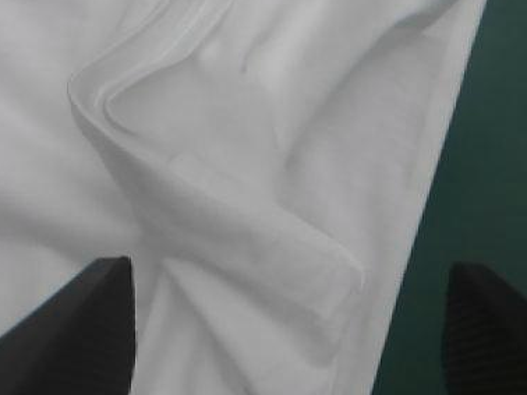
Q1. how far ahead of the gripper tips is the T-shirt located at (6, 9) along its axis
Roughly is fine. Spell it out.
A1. One hundred forty-three millimetres.

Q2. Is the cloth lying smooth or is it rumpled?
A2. It's rumpled, with several folds and creases.

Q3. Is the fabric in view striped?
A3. No, it's plain

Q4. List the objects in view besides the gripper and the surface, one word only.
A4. Cloth

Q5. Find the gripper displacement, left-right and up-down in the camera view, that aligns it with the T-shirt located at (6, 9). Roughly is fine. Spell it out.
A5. Left: one hundred millimetres, up: twenty-six millimetres.

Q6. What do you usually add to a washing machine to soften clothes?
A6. Fabric softener

